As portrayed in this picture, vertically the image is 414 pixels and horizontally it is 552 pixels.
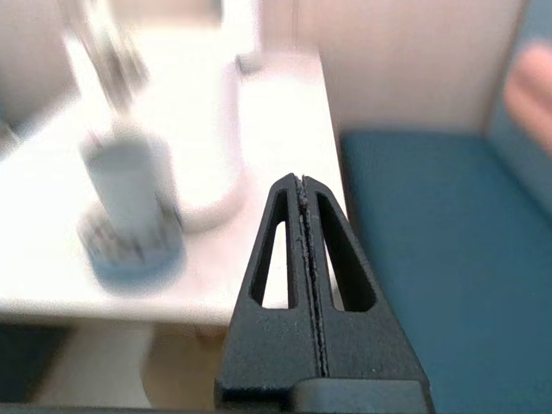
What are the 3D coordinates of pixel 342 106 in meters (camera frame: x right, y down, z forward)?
(0.252, -0.382, 1.516)

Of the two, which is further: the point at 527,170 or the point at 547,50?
the point at 527,170

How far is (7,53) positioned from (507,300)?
71.49 inches

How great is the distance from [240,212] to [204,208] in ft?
0.176

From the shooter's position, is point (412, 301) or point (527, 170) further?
point (527, 170)

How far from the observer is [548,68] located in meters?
1.080

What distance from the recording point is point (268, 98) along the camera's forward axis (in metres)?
0.924

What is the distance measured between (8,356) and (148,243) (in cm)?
78.5

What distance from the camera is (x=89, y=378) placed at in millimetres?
1145

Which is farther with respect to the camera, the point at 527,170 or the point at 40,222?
the point at 527,170

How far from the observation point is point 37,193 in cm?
61.2

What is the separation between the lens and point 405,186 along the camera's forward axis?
1172 mm

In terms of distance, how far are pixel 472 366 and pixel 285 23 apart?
1.137 m

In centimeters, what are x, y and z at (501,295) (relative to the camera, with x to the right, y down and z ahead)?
(47.1, 18.5, 84.0)

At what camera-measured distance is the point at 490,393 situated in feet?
2.208

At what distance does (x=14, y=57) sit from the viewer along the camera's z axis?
4.859 feet

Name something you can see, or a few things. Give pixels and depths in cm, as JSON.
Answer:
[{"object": "cup", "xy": [127, 177], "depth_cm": 42.3}]

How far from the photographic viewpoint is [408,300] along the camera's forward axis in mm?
837
